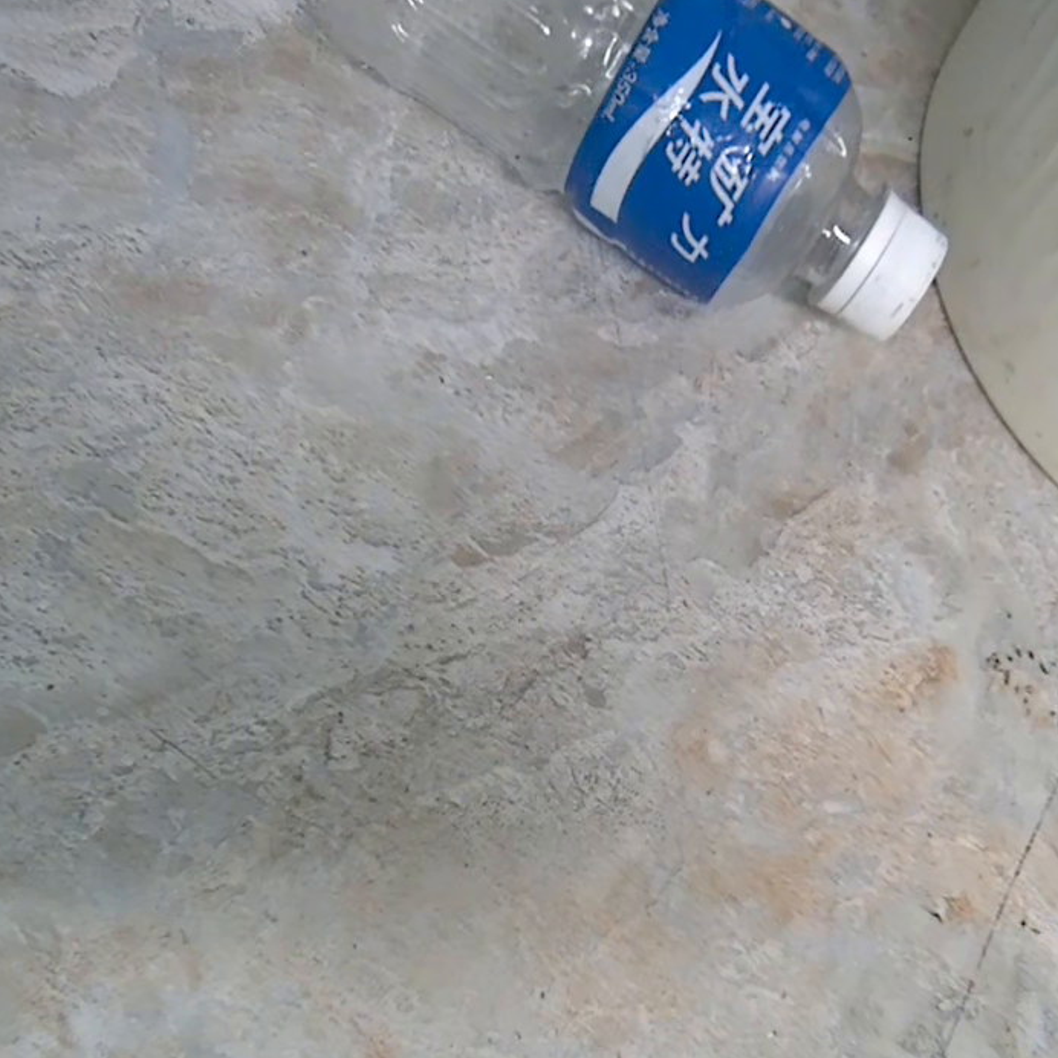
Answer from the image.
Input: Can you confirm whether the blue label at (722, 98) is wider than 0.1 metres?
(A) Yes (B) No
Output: (B) No
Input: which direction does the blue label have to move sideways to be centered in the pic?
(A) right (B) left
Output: (B) left
